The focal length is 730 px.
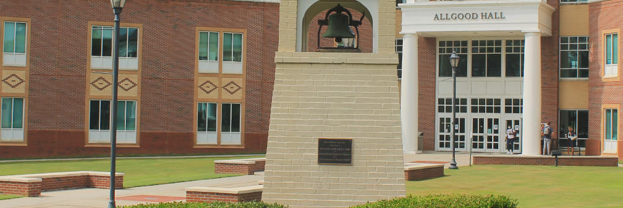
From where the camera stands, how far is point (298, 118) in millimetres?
10856

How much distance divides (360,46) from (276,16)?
434 cm

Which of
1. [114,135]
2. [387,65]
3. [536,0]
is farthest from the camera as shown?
[536,0]

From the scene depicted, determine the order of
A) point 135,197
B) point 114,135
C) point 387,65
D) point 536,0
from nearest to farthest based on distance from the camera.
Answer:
point 387,65
point 114,135
point 135,197
point 536,0

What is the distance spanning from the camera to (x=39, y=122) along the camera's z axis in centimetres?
3277

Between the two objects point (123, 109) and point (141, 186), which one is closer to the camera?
point (141, 186)

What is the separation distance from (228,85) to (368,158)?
81.2 ft

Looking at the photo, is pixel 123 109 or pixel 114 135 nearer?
pixel 114 135

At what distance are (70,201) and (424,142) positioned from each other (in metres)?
22.7

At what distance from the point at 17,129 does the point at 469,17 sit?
67.6 ft

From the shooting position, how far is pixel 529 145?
31567 mm

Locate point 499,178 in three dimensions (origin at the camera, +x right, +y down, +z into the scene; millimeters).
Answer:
(5556, 2199, 21343)

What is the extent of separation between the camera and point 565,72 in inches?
1338

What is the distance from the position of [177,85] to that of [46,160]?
6.55 meters

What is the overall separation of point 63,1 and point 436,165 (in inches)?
769

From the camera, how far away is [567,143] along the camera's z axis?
111ft

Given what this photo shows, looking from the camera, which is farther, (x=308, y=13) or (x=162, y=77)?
(x=162, y=77)

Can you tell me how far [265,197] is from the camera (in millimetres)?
10945

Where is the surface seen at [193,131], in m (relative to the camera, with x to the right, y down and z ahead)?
(-5.57, 1.29, 34.50)

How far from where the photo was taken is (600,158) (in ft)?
87.1

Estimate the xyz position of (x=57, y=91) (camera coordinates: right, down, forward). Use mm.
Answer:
(-11366, -545, 32934)

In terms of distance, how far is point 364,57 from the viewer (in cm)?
1087

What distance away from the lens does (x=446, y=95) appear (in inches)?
1394
